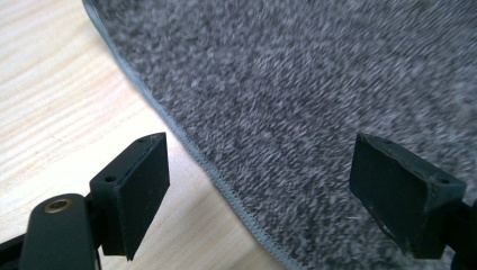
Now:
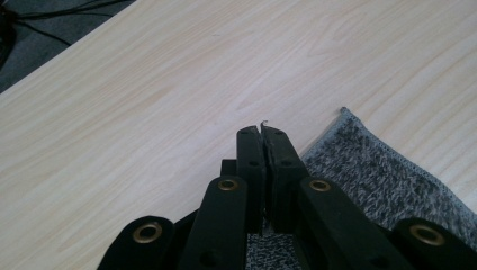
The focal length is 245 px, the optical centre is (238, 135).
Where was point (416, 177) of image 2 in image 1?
out of view
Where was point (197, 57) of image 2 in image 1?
out of view
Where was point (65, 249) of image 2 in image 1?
out of view
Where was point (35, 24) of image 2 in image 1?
out of view
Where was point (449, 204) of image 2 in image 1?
out of view
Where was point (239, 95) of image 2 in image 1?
out of view
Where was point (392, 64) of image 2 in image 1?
out of view
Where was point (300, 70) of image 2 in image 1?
out of view
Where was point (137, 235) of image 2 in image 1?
on the gripper
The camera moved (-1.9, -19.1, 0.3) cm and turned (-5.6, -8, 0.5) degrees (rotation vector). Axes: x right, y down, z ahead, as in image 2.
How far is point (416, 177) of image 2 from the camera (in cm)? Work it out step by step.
Same point in image 1: out of view, so can't triangulate
Depth: about 16.0 cm
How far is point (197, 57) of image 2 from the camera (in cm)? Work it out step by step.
Same point in image 1: out of view, so can't triangulate
Depth: about 22.1 cm
